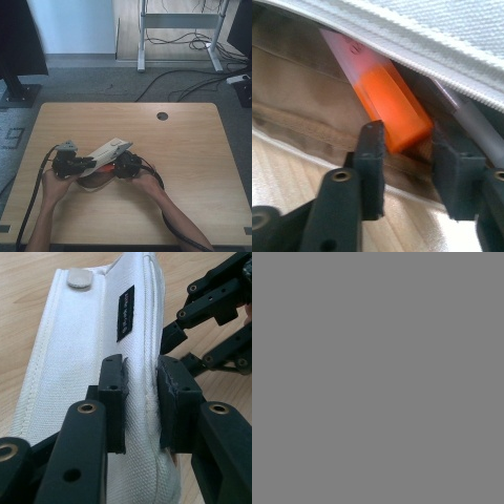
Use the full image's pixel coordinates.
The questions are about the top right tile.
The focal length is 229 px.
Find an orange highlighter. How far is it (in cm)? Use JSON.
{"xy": [392, 103], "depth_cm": 9.6}
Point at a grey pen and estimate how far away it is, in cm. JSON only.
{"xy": [481, 130], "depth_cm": 11.5}
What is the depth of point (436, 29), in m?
0.066
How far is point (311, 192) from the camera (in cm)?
11.8
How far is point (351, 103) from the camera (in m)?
0.130
